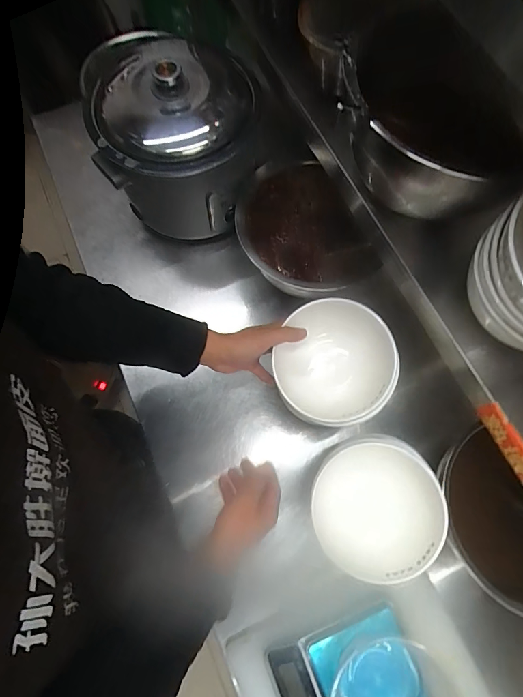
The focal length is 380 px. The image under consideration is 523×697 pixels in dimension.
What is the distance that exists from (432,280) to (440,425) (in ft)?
1.19

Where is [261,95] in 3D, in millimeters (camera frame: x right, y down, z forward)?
(-1, -451, 680)

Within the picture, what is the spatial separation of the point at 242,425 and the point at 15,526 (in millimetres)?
476

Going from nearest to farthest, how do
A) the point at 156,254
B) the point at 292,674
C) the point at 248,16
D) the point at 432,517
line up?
1. the point at 432,517
2. the point at 292,674
3. the point at 248,16
4. the point at 156,254

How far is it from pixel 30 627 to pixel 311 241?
0.69 m

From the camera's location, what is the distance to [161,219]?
0.74 meters

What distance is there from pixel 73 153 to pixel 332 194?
81.4 cm

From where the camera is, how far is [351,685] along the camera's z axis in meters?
0.55

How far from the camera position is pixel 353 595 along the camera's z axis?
0.59 meters

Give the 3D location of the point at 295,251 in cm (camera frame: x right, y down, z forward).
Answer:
(6.9, -19.6, 77.0)

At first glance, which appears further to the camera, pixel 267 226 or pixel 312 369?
pixel 267 226

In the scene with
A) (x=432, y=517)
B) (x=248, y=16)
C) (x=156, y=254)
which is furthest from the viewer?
(x=156, y=254)

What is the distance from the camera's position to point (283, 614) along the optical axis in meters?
0.60

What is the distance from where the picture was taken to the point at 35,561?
258 mm

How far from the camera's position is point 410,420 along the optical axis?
83.4 cm

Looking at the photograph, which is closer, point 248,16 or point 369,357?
point 369,357

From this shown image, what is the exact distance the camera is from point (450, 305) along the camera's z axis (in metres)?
0.58

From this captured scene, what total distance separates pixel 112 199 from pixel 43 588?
79.9 centimetres

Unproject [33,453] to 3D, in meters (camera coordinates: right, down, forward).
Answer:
(-0.174, 0.080, 0.292)

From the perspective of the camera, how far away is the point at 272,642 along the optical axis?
0.59 m

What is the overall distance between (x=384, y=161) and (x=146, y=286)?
55.2 cm

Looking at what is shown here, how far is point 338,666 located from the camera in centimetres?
55.4

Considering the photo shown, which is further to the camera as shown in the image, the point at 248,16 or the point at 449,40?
the point at 248,16
